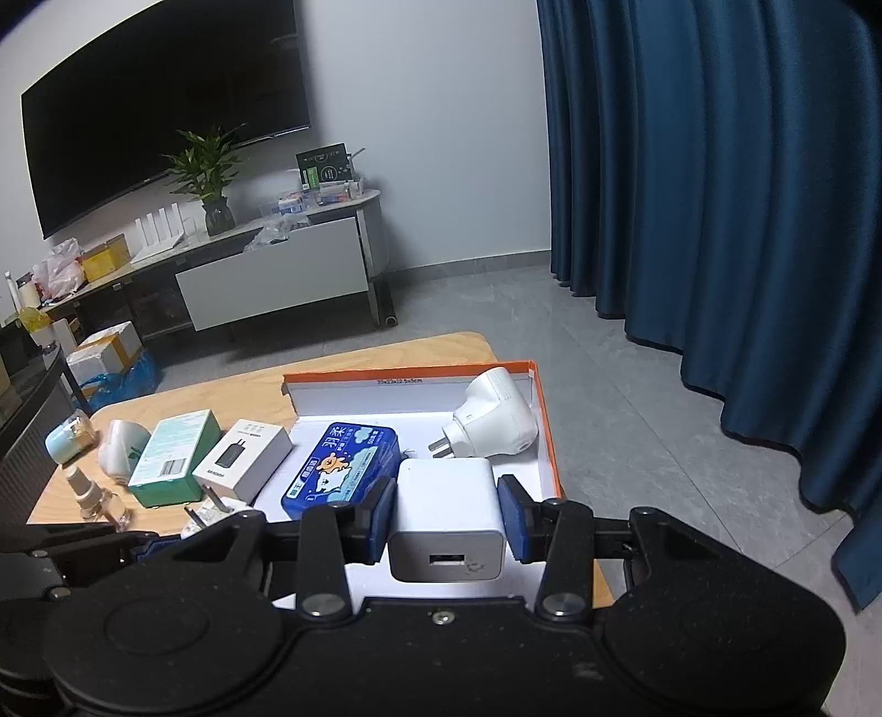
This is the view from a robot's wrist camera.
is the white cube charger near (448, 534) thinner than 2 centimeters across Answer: nope
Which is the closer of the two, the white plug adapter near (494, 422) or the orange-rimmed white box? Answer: The white plug adapter, it seems.
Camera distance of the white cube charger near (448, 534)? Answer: It's about 11.0 centimeters away.
